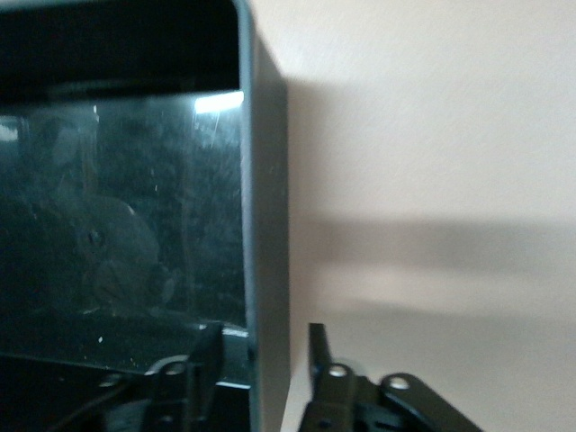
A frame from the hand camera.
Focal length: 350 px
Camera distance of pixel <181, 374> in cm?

About 11.4 centimeters

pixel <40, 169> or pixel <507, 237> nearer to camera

Pixel <507, 237>

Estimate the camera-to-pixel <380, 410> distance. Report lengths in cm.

About 10.4 centimeters

